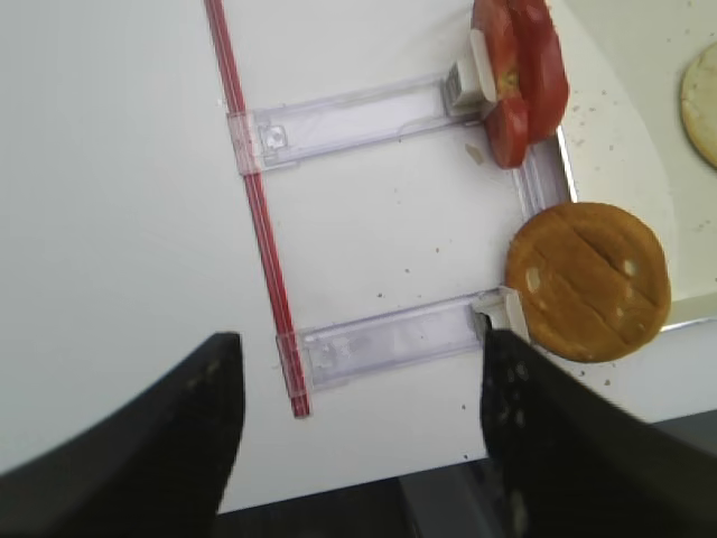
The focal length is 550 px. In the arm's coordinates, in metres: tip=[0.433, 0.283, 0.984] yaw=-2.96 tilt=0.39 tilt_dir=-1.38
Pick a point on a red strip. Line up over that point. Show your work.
Red strip: pixel (272, 254)
Where the gripper would land: (360, 293)
Gap right in the picture ≈ -0.054 m
Gap up in the picture ≈ 0.025 m
Picture right, in the arm's axes = (cos(yaw), sin(yaw)) = (cos(-2.96), sin(-2.96)) = (-0.984, -0.181)
Picture up, in the arm's axes = (-sin(yaw), cos(yaw)) = (0.181, -0.984)
Move = gap right · picture right + gap up · picture up = -0.054 · (-0.984, -0.181) + 0.025 · (0.181, -0.984) = (0.058, -0.015) m
New position = tip + move = (0.433, 0.283) + (0.058, -0.015) = (0.491, 0.268) m
Distance to move = √(0.058² + (-0.015)²) = 0.060 m
Lined up before moving (within 0.02 m)? 0.060 ≥ 0.02, so no
